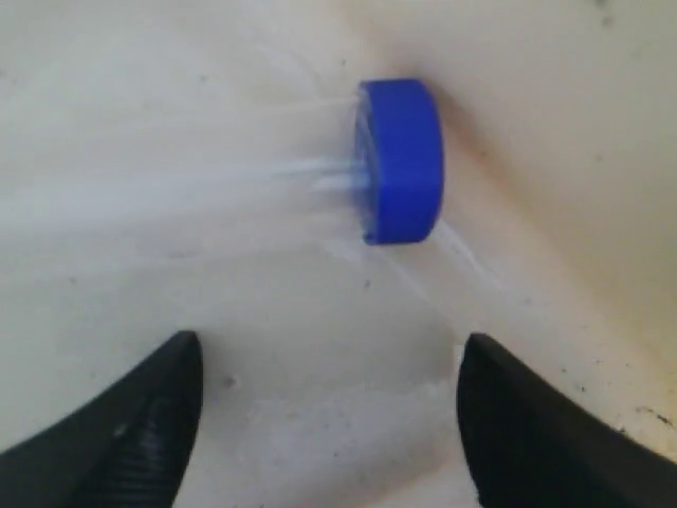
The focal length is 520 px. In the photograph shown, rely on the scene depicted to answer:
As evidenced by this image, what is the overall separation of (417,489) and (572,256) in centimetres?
7.1

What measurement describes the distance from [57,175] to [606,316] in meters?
0.136

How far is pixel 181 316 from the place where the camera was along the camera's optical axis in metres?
0.123

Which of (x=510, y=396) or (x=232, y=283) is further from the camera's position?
(x=232, y=283)

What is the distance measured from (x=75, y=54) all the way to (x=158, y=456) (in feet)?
0.278

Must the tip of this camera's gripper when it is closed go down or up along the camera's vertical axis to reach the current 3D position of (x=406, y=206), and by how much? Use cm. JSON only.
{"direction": "up", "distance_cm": 3.7}

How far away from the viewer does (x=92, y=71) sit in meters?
0.115

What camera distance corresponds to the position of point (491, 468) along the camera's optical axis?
0.330 ft

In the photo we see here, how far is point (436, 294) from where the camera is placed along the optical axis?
13.0 centimetres

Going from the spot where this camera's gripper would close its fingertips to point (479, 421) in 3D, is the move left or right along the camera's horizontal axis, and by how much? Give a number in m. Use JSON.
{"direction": "right", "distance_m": 0.029}

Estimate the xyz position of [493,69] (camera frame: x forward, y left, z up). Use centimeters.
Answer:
(12.1, -3.6, 3.7)

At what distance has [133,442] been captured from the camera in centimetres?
8.0

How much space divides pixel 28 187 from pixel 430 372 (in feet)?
0.339

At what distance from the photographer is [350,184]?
0.124 meters

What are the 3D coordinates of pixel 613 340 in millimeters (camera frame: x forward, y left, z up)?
(135, -71, -28)

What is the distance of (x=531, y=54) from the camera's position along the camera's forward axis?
0.402ft

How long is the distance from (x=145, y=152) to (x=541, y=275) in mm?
100

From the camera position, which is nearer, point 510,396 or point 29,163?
point 510,396

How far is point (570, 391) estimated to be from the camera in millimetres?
137

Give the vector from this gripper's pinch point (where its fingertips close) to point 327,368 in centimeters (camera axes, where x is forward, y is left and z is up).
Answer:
(0.8, 0.2, -0.2)

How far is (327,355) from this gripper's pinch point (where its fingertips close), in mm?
8

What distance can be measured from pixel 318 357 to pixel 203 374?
0.028 m

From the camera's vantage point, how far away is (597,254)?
13.1 centimetres

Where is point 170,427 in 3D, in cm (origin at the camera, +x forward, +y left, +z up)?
(9.6, 3.0, -3.6)
